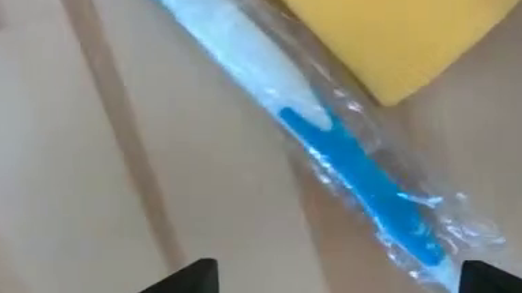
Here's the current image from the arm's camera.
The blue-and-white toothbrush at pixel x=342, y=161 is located 3 cm from the end effector's fingertips.
